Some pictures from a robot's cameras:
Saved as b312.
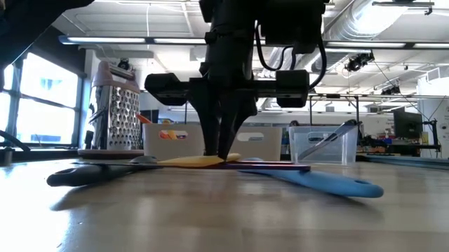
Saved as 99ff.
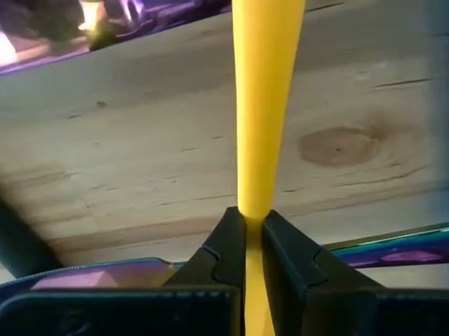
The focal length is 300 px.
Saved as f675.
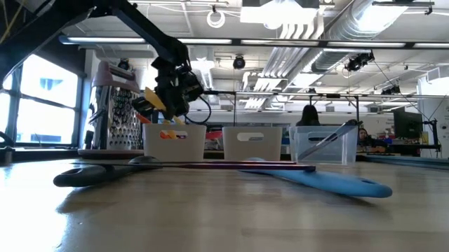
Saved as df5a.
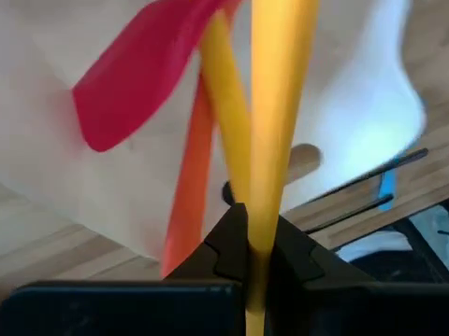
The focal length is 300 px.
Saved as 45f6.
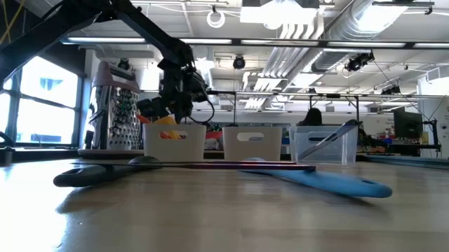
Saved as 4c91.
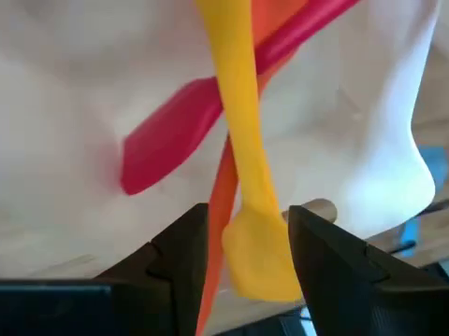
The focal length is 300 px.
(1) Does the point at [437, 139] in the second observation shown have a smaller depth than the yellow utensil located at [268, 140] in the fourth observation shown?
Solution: No
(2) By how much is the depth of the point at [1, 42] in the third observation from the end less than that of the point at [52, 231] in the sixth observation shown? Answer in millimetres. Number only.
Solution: 96
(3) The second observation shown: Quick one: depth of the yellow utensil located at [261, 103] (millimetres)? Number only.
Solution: 74
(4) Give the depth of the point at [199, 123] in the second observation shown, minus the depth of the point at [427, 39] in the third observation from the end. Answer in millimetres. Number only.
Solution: -111
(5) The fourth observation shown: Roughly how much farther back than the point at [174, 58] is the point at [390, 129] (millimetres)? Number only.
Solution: 44
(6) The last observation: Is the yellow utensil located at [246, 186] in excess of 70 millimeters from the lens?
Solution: Yes
